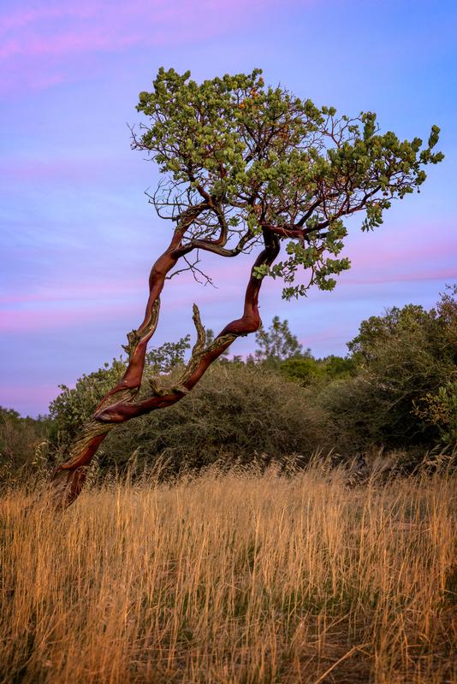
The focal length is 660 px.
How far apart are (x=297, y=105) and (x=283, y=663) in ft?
25.6

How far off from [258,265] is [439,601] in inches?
212

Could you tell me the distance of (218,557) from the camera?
7164mm

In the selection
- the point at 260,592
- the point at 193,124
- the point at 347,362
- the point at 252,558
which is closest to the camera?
the point at 260,592

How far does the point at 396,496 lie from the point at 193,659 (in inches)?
290

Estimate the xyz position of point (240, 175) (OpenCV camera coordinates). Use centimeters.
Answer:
(15, -218, 866)

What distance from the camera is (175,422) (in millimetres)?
18391

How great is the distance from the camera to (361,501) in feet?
37.1

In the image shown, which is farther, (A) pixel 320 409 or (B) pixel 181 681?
(A) pixel 320 409

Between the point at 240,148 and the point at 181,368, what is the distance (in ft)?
37.9

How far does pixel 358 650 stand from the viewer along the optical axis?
5617 mm

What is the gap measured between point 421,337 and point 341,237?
27.2 feet

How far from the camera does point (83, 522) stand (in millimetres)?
8484

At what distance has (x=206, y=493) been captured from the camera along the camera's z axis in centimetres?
1034

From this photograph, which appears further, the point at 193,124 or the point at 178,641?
the point at 193,124

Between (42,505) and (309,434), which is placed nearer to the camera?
(42,505)

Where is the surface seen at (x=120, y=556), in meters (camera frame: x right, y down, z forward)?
(-1.11, 2.20, 6.77)

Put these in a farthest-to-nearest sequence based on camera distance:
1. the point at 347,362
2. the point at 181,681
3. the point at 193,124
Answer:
the point at 347,362, the point at 193,124, the point at 181,681

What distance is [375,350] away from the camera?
64.6 feet

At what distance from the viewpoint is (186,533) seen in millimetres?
7277

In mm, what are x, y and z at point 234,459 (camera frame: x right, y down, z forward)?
(151, 3184, 17859)

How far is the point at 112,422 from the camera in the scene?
30.5 ft

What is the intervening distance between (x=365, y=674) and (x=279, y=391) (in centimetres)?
1355
